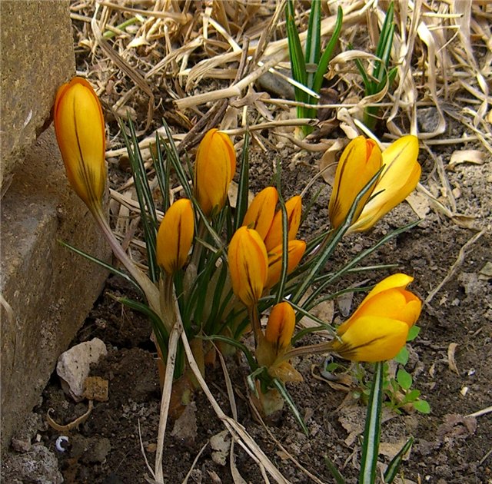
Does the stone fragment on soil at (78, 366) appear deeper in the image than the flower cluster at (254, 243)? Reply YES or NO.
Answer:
YES
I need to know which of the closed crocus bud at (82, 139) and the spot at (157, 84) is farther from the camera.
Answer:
The spot at (157, 84)
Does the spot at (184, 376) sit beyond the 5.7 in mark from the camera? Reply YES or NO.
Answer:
YES
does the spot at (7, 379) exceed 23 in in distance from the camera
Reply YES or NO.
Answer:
NO
